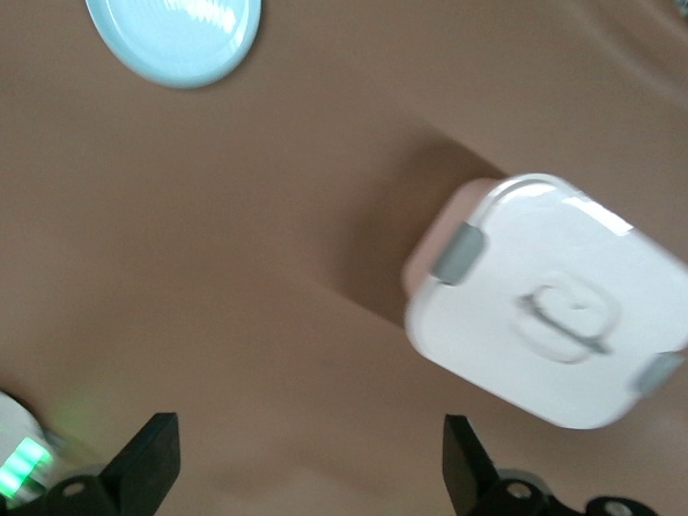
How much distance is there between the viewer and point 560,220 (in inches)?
18.53

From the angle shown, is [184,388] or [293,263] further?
[184,388]

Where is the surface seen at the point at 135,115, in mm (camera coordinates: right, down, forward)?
(-248, -170, 533)

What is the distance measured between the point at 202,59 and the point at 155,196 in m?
0.175

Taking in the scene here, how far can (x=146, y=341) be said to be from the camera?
24.66 inches

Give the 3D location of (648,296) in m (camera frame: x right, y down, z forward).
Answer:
(0.348, 0.044, 0.511)

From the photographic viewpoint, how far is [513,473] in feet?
0.376

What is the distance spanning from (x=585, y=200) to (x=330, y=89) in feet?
1.036

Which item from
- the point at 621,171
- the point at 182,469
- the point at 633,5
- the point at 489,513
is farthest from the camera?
the point at 182,469

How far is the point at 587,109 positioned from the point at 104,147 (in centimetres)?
61.4

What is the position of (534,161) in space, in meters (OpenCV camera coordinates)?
(0.256, -0.129, 0.604)

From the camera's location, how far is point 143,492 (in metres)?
0.122

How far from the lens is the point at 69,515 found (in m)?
0.092

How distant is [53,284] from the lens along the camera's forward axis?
58.6cm

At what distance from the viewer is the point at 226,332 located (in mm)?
635

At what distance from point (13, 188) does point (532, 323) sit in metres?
0.640

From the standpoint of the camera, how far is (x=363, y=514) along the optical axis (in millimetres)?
776

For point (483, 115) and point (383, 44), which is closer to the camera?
point (383, 44)

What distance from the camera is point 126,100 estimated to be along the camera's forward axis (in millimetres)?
527

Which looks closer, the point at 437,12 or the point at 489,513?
the point at 489,513

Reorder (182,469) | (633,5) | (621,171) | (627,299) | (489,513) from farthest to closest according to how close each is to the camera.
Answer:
(182,469) → (621,171) → (633,5) → (627,299) → (489,513)

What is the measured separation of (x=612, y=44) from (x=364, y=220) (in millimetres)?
379

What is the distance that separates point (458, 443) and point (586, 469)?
85.2 centimetres
